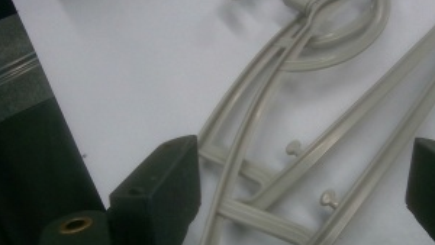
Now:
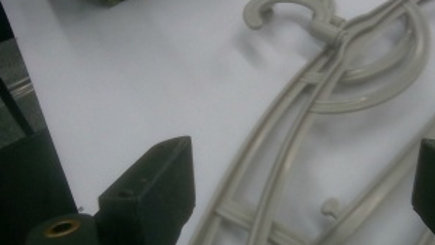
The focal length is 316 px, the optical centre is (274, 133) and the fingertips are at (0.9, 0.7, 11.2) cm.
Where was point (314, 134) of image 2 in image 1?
[283, 88]
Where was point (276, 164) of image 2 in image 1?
[248, 113]
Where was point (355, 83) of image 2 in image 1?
[324, 46]
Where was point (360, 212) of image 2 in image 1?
[317, 151]
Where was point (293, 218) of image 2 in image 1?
[262, 156]
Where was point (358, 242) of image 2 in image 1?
[315, 175]
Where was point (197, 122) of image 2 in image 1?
[184, 82]
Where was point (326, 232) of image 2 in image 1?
[288, 167]
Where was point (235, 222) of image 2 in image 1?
[214, 161]
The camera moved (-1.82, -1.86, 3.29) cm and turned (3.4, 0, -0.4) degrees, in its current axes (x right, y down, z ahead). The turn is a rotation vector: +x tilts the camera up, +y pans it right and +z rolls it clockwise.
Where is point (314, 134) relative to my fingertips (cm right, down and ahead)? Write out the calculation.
In image 1: (283, 88)
Lens distortion: small
Without the rotation = (283, 88) rotated by (-3.4, 0, 0.4) degrees = (283, 107)
Parallax in x = 283 - 314 = -31 px
Pixels from centre = 283 - 274 = 9 px
Depth = (focal length × move right - pixels from centre × move ahead) / parallax = (316 × (-1.82) - 9 × 3.29) / (-31) = (-575.12 - 29.61) / (-31) = -604.73 / (-31) = 19.5 cm
Right of the camera = (x - centre x) × depth / focal length = (314 - 274) × 19.5 / 316 = 2.5 cm
Down from the camera = (y - centre y) × depth / focal length = (134 - 133) × 19.5 / 316 = 0.1 cm
From the fingertips = (right, down, depth) - fingertips = (2.5, 0.1, 19.5) - (0.9, 0.7, 11.2) = (1.6, -0.6, 8.3) cm
Between the fingers? no
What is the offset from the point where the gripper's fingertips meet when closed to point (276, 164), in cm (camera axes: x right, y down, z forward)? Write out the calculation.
In image 1: (248, 113)
Lens distortion: small
Without the rotation = (248, 113) rotated by (-3.4, 0, 0.4) degrees = (248, 132)
Parallax in y = 132 - 164 = -32 px
Pixels from centre = 132 - 133 = -1 px
Depth = (focal length × move down - pixels from centre × move ahead) / parallax = (316 × (-1.86) - (-1) × 3.29) / (-32) = (-587.76 - (-3.29)) / (-32) = -584.47 / (-32) = 18.3 cm
Right of the camera = (x - centre x) × depth / focal length = (276 - 274) × 18.3 / 316 = 0.1 cm
Down from the camera = (y - centre y) × depth / focal length = (164 - 133) × 18.3 / 316 = 1.8 cm
From the fingertips = (right, down, depth) - fingertips = (0.1, 1.8, 18.3) - (0.9, 0.7, 11.2) = (-0.8, 1.1, 7.1) cm
Between the fingers? no
